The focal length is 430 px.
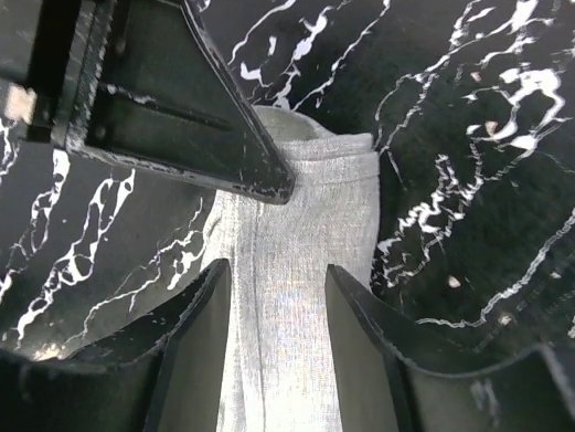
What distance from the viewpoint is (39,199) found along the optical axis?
0.998ft

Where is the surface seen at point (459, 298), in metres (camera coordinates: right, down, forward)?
(0.082, 0.040, 0.207)

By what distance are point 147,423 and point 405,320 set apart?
5.7 centimetres

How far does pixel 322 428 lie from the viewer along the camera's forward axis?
0.201 meters

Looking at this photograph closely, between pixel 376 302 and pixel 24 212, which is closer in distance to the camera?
pixel 376 302

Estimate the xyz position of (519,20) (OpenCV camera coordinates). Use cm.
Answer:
(11.3, -9.6, 21.2)

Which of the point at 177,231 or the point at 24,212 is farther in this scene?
the point at 24,212

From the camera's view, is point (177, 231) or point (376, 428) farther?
point (177, 231)

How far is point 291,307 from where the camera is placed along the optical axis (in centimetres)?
20.3

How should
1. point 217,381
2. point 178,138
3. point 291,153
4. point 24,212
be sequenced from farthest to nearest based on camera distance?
point 24,212 > point 291,153 > point 178,138 > point 217,381

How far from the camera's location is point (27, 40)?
0.121 meters

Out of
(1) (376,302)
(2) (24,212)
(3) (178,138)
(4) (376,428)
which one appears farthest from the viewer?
(2) (24,212)

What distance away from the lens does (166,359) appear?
2.94 inches

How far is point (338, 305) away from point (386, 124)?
135mm

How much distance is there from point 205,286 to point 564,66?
19.6 centimetres

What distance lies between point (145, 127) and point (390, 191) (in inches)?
5.01

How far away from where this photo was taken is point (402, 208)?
0.724 feet

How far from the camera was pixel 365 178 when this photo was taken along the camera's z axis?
20.4 cm

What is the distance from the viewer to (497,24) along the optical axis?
21.5cm

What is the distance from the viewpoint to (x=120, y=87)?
14.4 centimetres

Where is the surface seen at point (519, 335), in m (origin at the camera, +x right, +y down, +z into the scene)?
(0.106, 0.054, 0.198)

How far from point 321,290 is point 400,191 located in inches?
2.57

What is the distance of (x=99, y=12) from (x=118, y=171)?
0.164m
